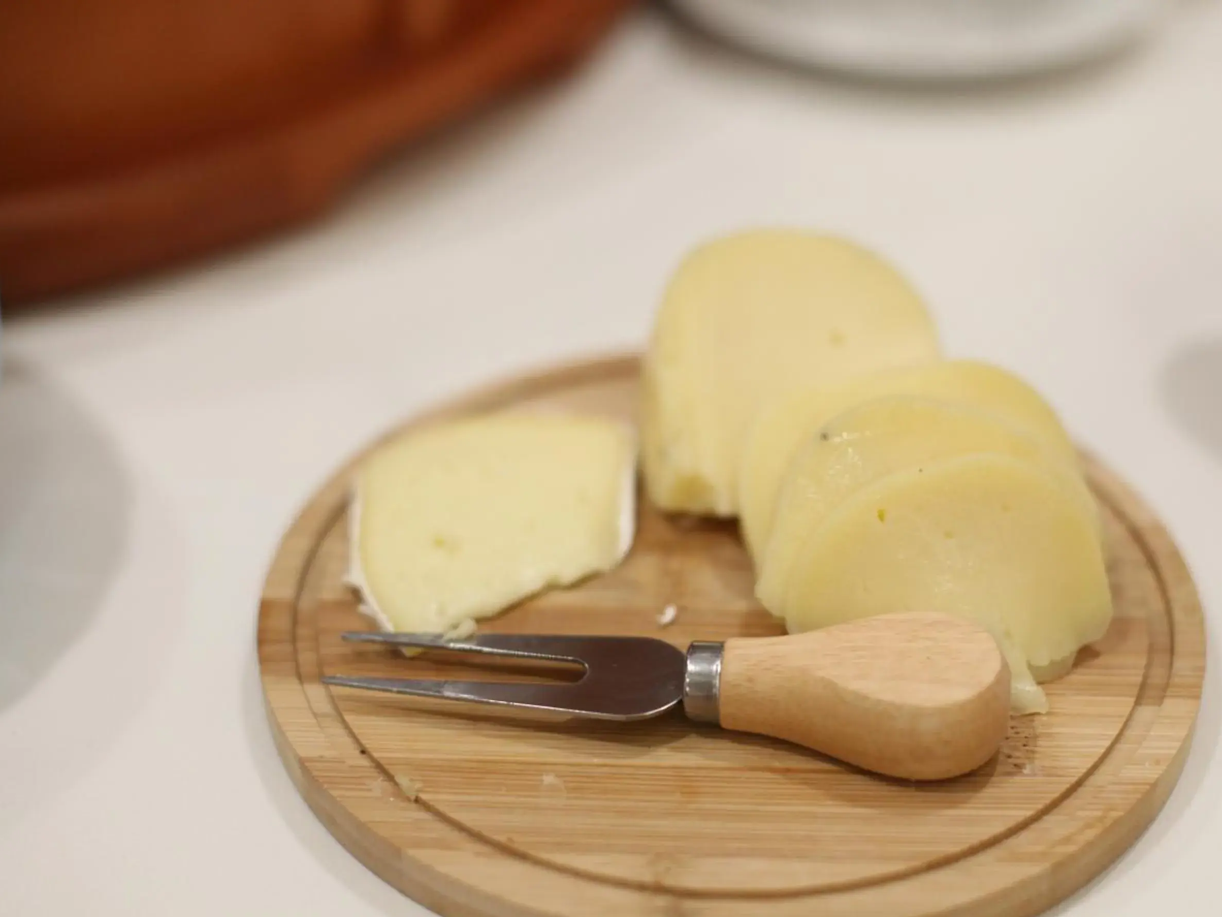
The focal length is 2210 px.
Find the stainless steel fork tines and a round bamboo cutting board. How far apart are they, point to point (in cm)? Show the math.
Stainless steel fork tines: at (589, 694), depth ≈ 45.4 cm
Round bamboo cutting board: at (716, 797), depth ≈ 44.4 cm
Difference in the image plane ≈ 3.3 cm
Depth difference = 45.4 - 44.4 = 1.0 cm
Distance = √(difference in the image plane² + depth difference²) = √(3.3² + 1.0²) = 3.4 cm
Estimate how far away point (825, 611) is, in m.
0.46
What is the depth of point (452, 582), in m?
0.49
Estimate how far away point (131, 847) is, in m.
0.46
